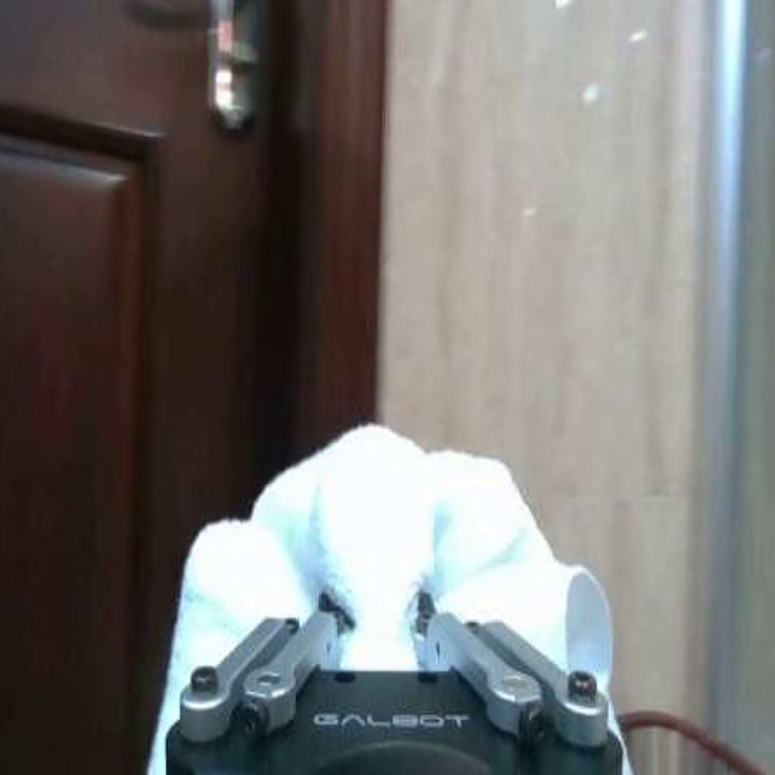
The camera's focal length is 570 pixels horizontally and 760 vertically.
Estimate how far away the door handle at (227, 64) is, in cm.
59.3
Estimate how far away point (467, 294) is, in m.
0.612
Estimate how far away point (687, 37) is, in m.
0.763
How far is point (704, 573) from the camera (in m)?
0.753
